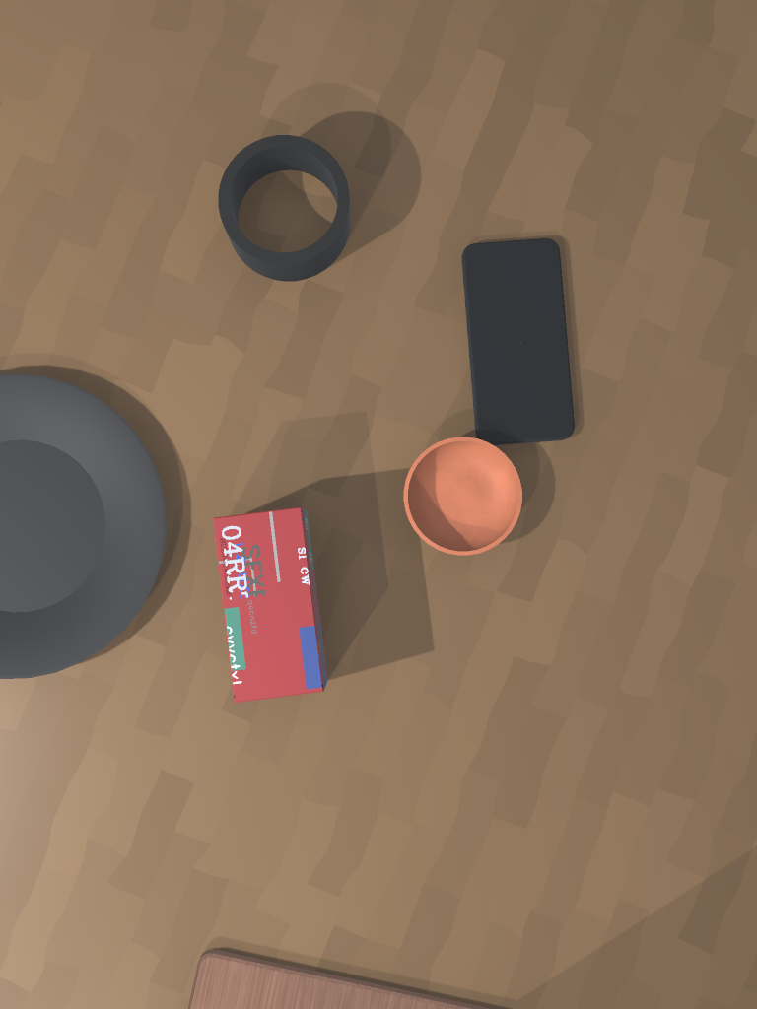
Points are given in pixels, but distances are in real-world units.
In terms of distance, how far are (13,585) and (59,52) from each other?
40.0 cm

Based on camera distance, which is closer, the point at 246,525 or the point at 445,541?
the point at 246,525

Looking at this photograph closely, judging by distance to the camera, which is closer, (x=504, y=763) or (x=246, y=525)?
(x=246, y=525)

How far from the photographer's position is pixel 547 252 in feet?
2.736

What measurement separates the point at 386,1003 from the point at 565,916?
0.142 metres

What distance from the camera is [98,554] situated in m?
0.824

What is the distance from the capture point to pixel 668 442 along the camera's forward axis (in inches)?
32.89

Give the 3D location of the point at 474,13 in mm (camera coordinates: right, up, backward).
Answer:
(72, 371, -851)

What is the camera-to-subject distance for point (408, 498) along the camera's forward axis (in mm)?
812

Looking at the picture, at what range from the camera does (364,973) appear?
814mm

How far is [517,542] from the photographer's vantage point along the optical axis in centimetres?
83.1

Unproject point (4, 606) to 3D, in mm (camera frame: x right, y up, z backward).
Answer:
(-272, -74, -822)

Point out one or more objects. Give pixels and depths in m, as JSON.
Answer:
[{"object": "phone", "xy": [517, 342], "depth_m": 0.830}]

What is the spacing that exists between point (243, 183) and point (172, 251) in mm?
73

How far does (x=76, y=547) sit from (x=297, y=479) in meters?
0.168

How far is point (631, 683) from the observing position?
0.826 metres

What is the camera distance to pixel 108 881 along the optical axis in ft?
2.678
